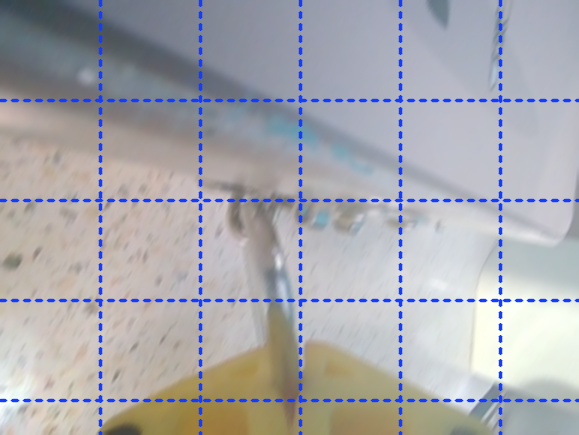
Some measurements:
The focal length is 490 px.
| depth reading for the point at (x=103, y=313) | 12.6 cm. |
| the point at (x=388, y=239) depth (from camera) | 26.2 cm. |
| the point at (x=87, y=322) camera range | 12.3 cm. |
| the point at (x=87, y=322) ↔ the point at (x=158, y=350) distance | 2.7 cm. |
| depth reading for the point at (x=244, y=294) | 17.1 cm. |
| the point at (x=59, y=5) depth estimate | 3.5 cm. |
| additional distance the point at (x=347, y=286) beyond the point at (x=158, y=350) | 8.9 cm. |
